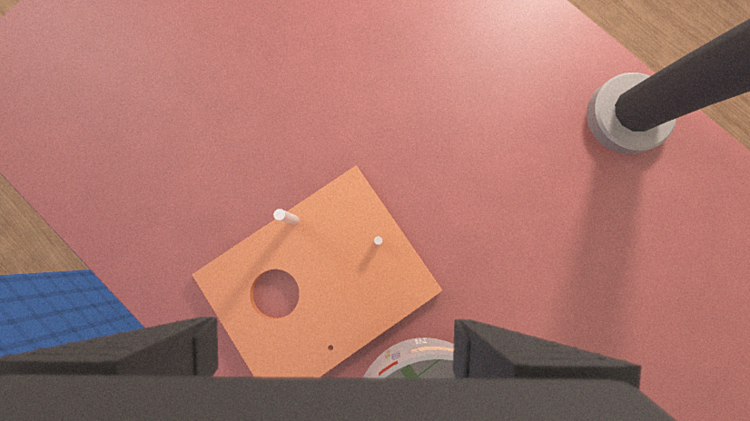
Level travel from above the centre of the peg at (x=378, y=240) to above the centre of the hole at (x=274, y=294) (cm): 12
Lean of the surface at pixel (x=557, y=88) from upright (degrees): 90
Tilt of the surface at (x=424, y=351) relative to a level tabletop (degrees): 89
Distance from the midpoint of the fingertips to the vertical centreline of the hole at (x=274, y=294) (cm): 10
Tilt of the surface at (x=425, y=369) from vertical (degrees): 90
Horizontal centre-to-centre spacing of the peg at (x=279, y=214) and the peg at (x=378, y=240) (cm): 9
